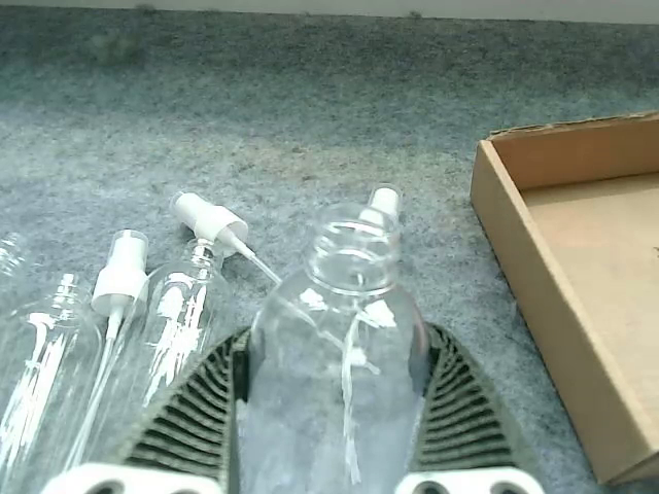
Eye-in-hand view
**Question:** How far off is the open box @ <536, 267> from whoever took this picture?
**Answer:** Close to 189 millimetres.

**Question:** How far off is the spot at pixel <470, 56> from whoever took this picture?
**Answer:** Close to 356 millimetres.

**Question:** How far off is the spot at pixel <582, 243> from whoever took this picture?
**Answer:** Close to 238 millimetres.

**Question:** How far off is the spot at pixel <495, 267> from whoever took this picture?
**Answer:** Close to 232 millimetres.

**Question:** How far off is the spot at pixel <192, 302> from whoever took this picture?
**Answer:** Close to 193 millimetres.

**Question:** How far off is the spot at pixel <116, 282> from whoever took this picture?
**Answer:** Close to 212 millimetres.

